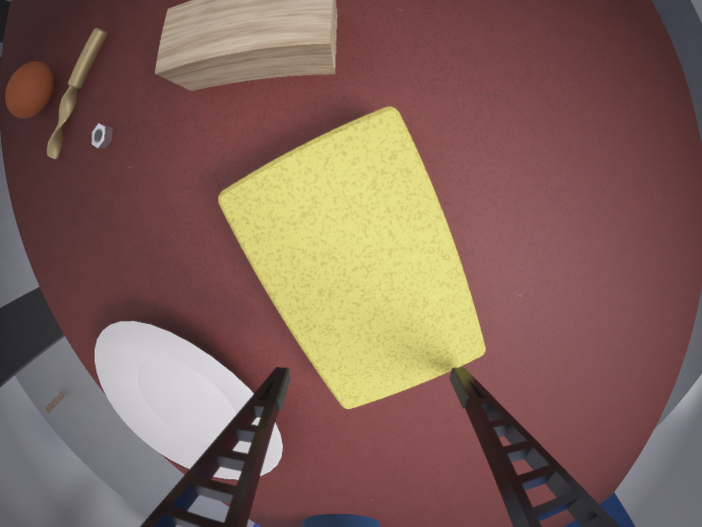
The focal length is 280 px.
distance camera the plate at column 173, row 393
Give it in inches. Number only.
5.9
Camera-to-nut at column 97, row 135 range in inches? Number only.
4.0
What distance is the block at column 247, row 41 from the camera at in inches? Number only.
2.8
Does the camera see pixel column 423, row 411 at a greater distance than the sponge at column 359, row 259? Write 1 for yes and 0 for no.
1
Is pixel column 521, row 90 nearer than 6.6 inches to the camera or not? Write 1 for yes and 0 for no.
1
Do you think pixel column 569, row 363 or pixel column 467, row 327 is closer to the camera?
pixel column 467, row 327
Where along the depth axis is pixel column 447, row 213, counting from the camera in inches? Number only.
4.7
